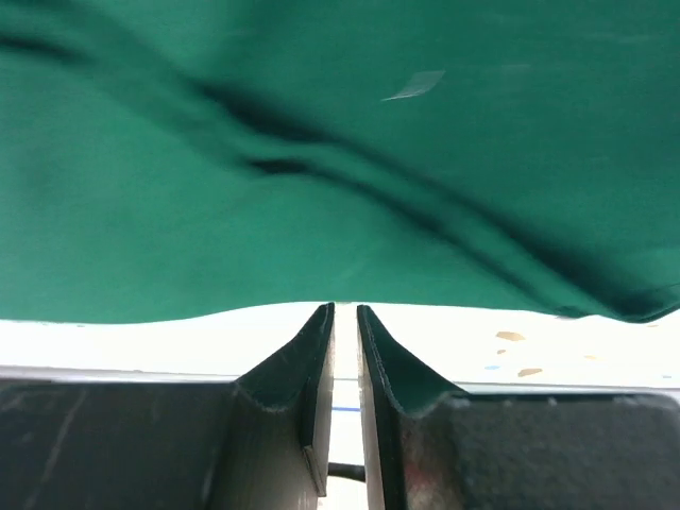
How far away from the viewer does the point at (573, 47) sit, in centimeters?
Depth: 9.4 cm.
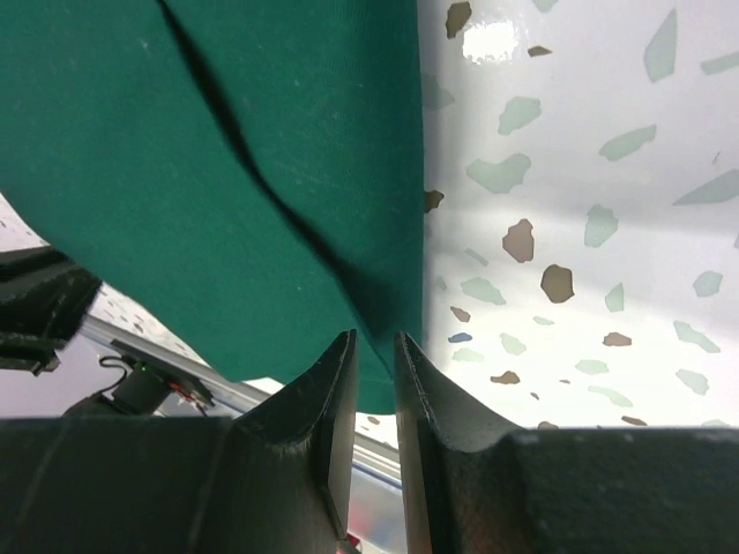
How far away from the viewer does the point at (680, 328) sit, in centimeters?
Depth: 15.8 cm.
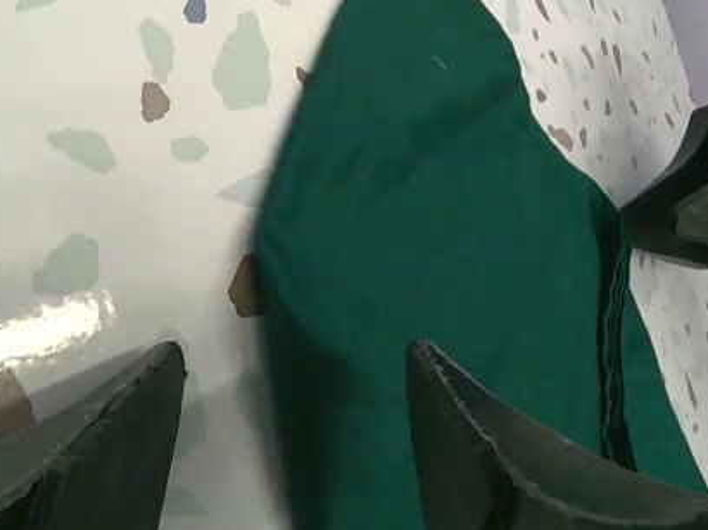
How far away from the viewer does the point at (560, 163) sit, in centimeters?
Depth: 33.4 cm.
